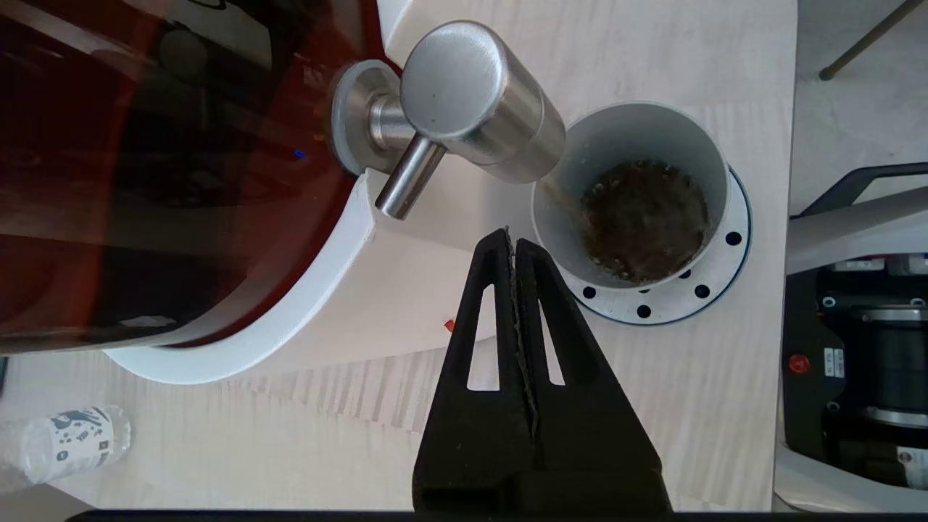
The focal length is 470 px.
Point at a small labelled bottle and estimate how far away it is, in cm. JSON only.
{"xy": [59, 444], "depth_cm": 50.6}
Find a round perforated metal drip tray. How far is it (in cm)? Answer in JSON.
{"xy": [658, 305], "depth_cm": 28.0}
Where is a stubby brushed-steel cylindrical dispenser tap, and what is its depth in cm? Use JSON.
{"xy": [472, 109], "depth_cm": 9.4}
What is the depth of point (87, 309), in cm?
11.8
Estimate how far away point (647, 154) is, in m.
0.23
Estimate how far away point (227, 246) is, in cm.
13.1
